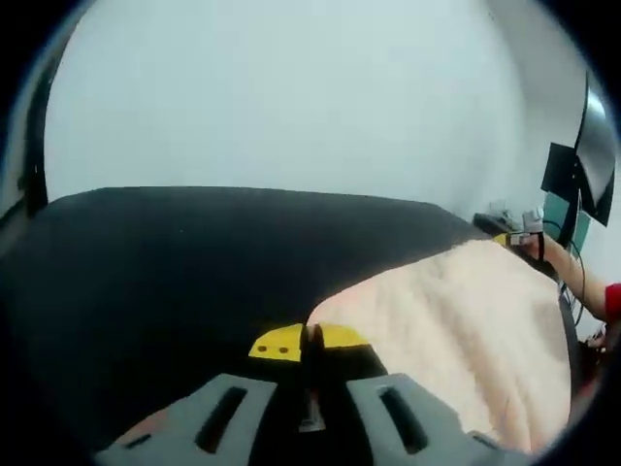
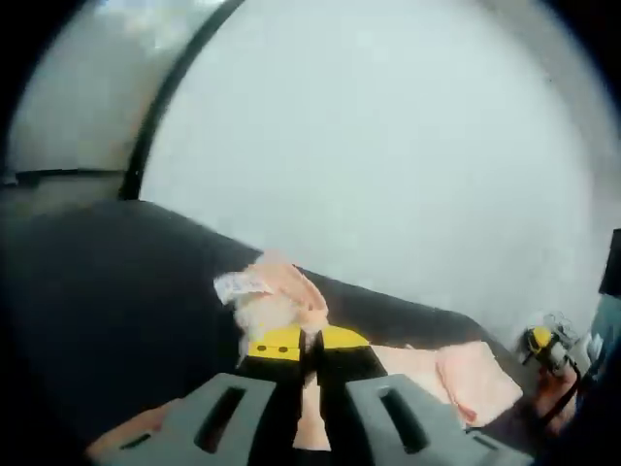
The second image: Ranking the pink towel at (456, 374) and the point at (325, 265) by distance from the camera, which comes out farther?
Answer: The point at (325, 265) is farther.
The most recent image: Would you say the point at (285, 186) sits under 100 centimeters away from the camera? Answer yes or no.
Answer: Yes
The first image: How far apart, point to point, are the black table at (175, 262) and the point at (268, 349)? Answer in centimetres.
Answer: About 12.1 centimeters apart.
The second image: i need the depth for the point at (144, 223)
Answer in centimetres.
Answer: About 35.3 centimeters.
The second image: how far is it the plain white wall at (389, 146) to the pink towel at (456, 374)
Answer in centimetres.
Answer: The distance is about 51.5 centimeters.
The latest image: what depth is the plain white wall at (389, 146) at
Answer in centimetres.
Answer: I'd say 46.9 centimeters.
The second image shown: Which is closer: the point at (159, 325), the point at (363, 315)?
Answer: The point at (159, 325) is the nearer one.
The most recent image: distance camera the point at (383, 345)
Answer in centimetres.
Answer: Somewhere near 28.6 centimeters.
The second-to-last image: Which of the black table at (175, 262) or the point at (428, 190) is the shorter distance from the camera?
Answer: The black table at (175, 262) is in front.
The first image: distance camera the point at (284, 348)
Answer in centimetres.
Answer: Its depth is about 8.7 centimeters.
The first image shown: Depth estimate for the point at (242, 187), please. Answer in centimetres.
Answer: The point at (242, 187) sits about 36.9 centimeters away.
